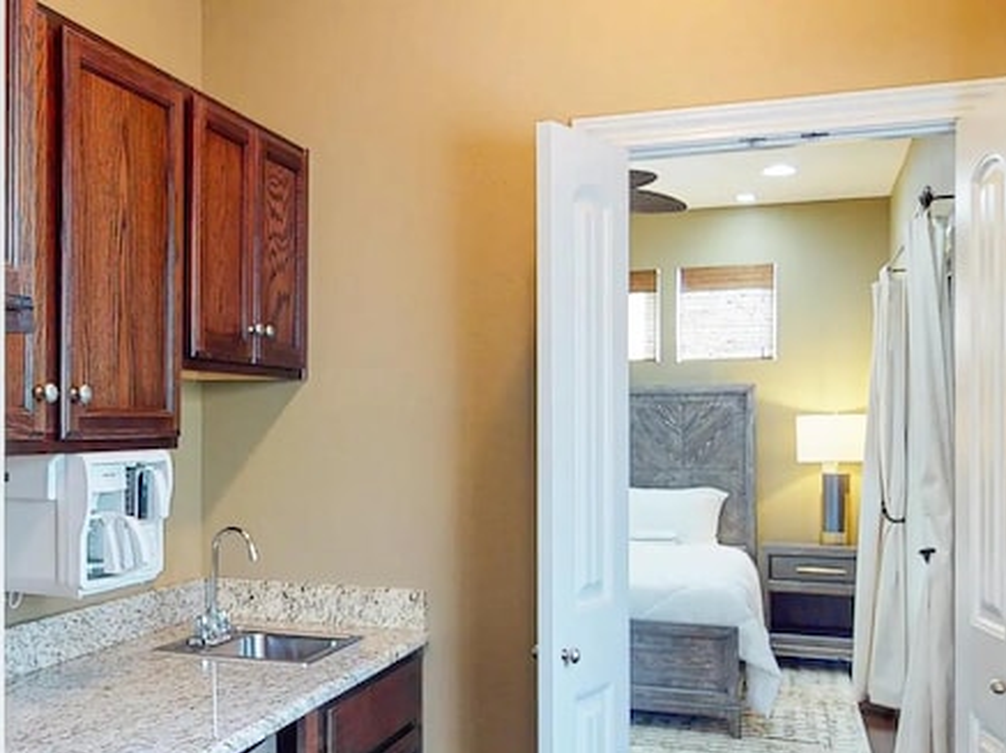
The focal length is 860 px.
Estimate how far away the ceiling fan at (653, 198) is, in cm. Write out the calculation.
Opposite edges: (630, 205), (687, 205)
Actual size ≈ 27.4 cm
Apparent size = 687 - 630 = 57 px
Distance = focal length × actual size / apparent size = 860 × 27.4 / 57 = 413.4 cm
